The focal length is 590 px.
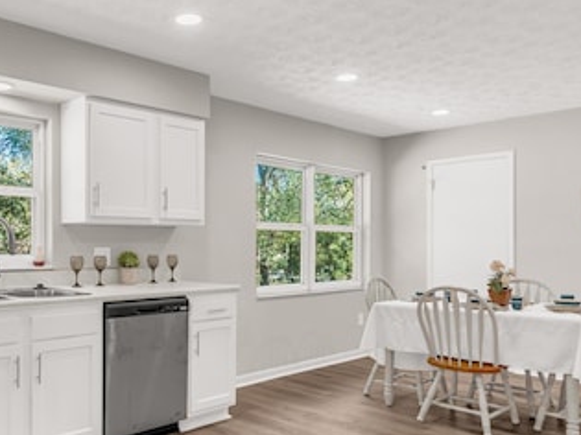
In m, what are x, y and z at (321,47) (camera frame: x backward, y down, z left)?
(-3.94, -1.08, -0.17)

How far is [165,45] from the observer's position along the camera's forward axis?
3746 mm

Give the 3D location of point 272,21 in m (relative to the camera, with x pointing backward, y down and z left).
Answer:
(-3.46, -1.11, 0.13)

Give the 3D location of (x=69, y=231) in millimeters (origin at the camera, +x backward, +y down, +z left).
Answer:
(-3732, 87, 1473)

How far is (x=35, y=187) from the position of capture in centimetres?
366

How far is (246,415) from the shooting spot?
4166mm

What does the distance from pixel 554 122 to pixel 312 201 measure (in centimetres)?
227

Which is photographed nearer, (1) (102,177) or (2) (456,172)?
(1) (102,177)

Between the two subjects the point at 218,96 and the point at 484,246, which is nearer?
the point at 218,96

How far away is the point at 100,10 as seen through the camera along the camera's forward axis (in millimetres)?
3132

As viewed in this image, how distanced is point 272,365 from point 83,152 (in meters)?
2.80

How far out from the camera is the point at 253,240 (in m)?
5.31

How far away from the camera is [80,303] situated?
3078 millimetres

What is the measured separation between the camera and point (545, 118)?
237 inches

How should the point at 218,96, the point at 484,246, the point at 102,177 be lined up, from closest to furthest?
the point at 102,177, the point at 218,96, the point at 484,246

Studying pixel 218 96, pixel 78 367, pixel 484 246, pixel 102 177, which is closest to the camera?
pixel 78 367

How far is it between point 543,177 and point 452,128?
1.04m

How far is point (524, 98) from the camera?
544 centimetres

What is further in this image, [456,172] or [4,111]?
[456,172]

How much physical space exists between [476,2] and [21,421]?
126 inches

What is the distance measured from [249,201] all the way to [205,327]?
5.61 feet

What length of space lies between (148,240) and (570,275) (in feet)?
12.7

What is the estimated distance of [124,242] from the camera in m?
4.08
